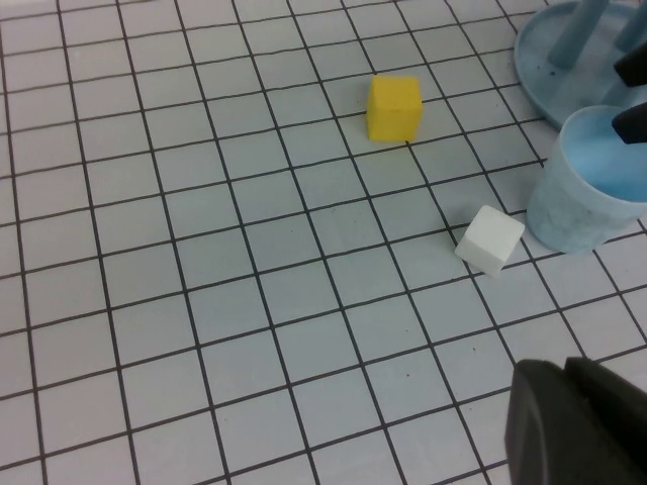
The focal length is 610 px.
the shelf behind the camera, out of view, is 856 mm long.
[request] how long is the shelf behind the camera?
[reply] the shelf behind the camera is 856 mm long.
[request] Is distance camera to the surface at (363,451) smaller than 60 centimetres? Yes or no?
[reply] Yes.
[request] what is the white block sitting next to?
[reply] the white block is next to the light blue cup on the gridded surface.
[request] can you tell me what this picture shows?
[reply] it shows a white surface with a black grid, with a yellow block, a white block, a light blue cup and a blue round-based object on it, plus dark gripper parts at the right edge.
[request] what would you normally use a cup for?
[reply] a cup is normally used for holding drinks.
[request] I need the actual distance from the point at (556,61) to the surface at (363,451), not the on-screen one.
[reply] 40.6 centimetres or so.
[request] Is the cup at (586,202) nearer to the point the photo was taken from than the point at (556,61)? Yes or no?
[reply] Yes.
